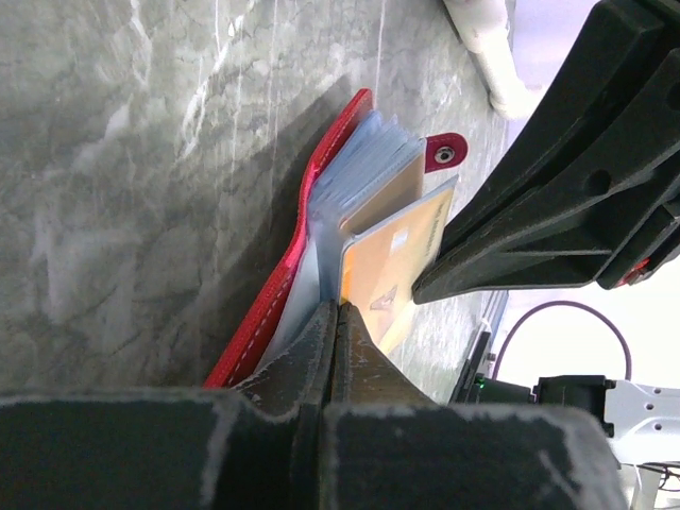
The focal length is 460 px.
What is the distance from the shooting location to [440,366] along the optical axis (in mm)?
391

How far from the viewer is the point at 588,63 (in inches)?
5.72

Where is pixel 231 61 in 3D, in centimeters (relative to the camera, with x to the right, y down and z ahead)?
(-3.0, -5.4, 12.8)

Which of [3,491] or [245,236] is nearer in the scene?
[3,491]

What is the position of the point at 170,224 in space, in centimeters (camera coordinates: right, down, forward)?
(-4.2, -0.8, 11.6)

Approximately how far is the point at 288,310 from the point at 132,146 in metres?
0.057

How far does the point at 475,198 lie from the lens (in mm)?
176

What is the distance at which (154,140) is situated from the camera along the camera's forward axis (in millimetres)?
109

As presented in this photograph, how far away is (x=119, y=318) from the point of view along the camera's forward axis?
10.6cm

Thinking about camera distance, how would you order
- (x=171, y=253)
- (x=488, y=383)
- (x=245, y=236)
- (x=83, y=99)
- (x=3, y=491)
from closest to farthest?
(x=3, y=491) → (x=83, y=99) → (x=171, y=253) → (x=245, y=236) → (x=488, y=383)

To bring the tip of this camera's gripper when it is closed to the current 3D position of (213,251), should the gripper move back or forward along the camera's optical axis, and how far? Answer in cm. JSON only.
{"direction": "back", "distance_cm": 1.8}

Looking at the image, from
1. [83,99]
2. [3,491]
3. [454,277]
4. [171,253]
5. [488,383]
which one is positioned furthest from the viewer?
[488,383]

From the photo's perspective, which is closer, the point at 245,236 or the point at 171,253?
the point at 171,253

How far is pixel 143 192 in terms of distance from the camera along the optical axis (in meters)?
0.108

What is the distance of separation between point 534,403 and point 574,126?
395mm

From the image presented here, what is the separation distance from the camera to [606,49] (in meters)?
0.140

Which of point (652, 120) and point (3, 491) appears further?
point (652, 120)

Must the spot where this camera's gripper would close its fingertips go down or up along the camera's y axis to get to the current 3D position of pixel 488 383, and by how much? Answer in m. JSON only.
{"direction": "down", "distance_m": 0.123}

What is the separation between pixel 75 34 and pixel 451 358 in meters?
0.398

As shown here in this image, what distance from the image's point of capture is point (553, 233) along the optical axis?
0.581 feet

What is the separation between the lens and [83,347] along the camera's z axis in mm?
100

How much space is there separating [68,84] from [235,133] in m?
0.048

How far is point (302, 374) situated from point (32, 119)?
68mm

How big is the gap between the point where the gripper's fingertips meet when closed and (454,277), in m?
0.057

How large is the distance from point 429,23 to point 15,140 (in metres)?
0.244

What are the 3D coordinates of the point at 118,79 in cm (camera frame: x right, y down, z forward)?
(-4.7, -3.7, 9.9)

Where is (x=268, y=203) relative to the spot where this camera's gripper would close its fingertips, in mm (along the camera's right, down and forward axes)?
(-24, -35, 2)
